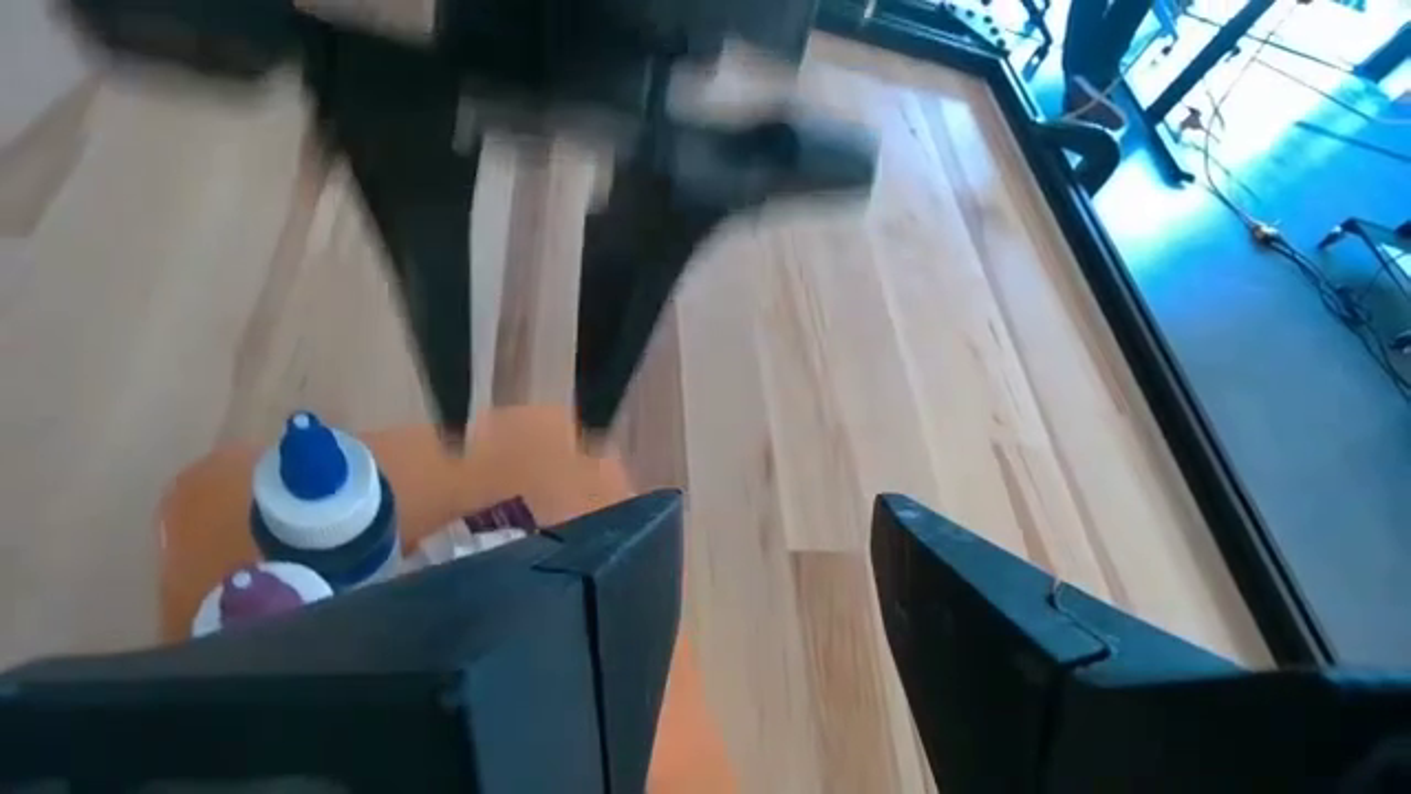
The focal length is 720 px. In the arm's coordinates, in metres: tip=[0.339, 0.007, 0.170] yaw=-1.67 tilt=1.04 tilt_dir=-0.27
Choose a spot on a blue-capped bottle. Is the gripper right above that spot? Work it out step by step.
Blue-capped bottle: pixel (325, 506)
Spot straight below the gripper: (602, 754)
Error right in the image ≈ -0.087 m
Error up in the image ≈ 0.033 m
Image right, in the arm's axes = (cos(yaw), sin(yaw)) = (cos(-1.67), sin(-1.67)) = (-0.099, -0.995)
Image up, in the arm's axes = (-sin(yaw), cos(yaw)) = (0.995, -0.099)
Move = error right · image right + error up · image up = -0.087 · (-0.099, -0.995) + 0.033 · (0.995, -0.099) = (0.041, 0.083) m
Goal = tip + move = (0.339, 0.007) + (0.041, 0.083) = (0.380, 0.090) m
Distance to move = √(0.041² + 0.083²) = 0.093 m
Lined up (within 0.02 m)? 0.093 ≥ 0.02, so no
